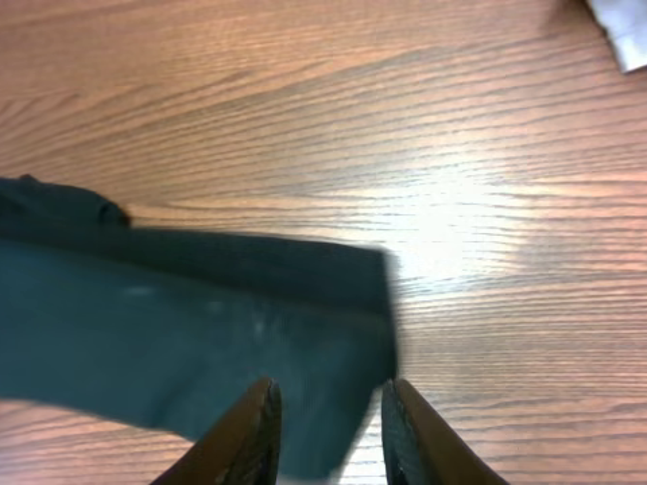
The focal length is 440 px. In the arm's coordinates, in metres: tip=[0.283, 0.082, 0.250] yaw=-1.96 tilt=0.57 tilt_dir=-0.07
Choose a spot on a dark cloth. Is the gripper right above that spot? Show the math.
Dark cloth: pixel (80, 311)
Going straight down, the gripper lands at: (394, 320)
Gap right in the image ≈ -0.270 m
Gap up in the image ≈ 0.003 m
Image right, in the arm's axes = (cos(yaw), sin(yaw)) = (cos(-1.96), sin(-1.96)) = (-0.379, -0.925)
Image up, in the arm's axes = (-sin(yaw), cos(yaw)) = (0.925, -0.379)
Move = gap right × image right + gap up × image up = -0.270 × (-0.379, -0.925) + 0.003 × (0.925, -0.379) = (0.105, 0.249) m
Goal = tip + move = (0.283, 0.082) + (0.105, 0.249) = (0.388, 0.331) m
Length of the move = √(0.105² + 0.249²) = 0.270 m
Lined up (within 0.02 m)? 0.270 ≥ 0.02, so no
